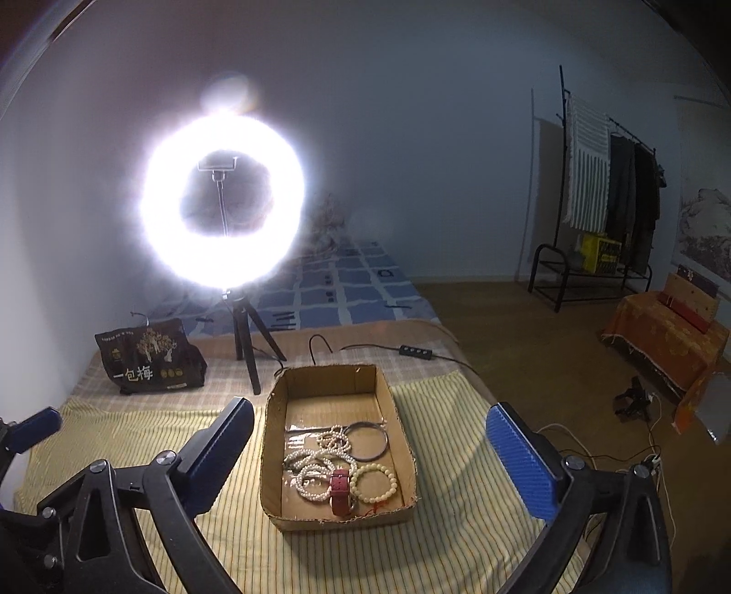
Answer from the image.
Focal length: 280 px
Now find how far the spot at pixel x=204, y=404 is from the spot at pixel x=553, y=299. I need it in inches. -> 75.4 in
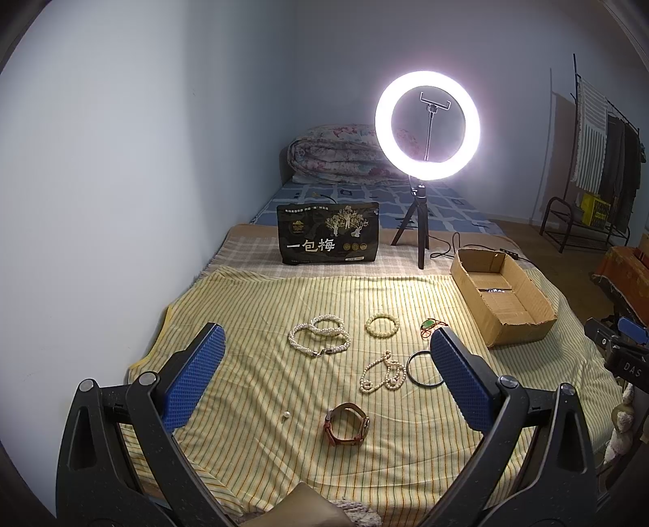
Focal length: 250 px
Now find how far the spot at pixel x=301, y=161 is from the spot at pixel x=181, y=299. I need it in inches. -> 39.7 in
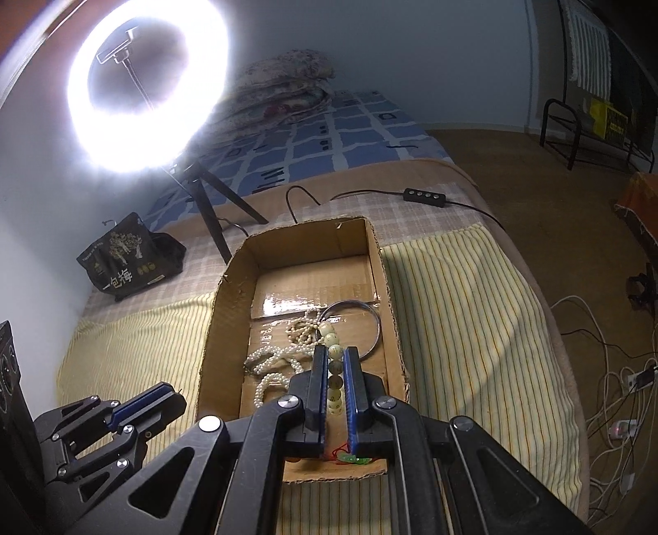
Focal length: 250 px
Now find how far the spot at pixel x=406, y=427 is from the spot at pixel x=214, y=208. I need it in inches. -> 23.5 in
